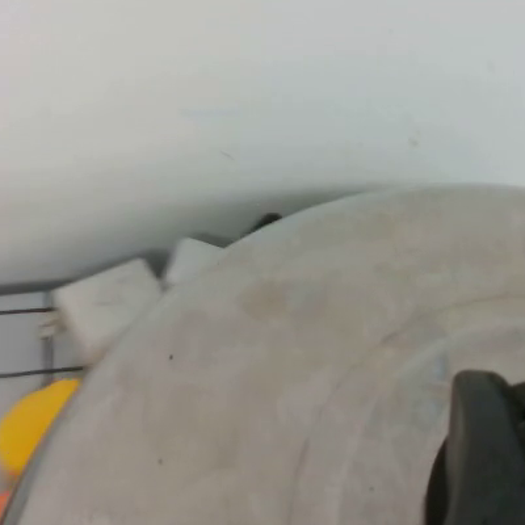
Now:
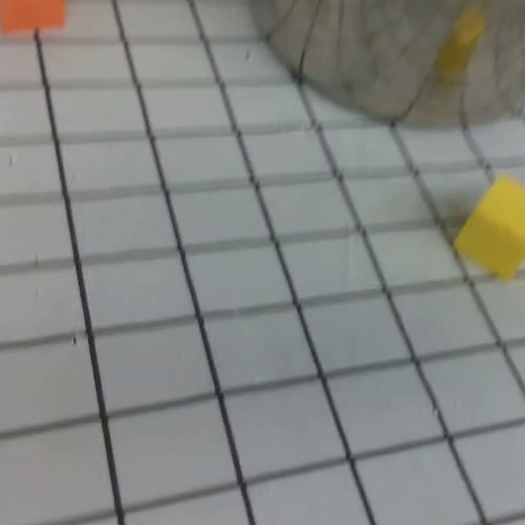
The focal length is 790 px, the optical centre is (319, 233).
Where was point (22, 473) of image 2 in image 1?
out of view
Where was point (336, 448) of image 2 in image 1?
out of view
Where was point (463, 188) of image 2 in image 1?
out of view
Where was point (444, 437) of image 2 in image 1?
out of view
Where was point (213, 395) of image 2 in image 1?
out of view
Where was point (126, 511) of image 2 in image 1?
out of view
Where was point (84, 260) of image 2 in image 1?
out of view
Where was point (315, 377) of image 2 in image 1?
out of view
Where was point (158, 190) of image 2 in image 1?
out of view
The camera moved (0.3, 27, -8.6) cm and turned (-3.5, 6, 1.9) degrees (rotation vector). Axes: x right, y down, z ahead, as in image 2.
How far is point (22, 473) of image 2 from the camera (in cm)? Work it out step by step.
Match in image 1: out of view, so can't triangulate
Depth ~ 31.2 cm
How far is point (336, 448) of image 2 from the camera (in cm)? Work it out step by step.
Match in image 1: out of view, so can't triangulate
Depth ~ 34.9 cm
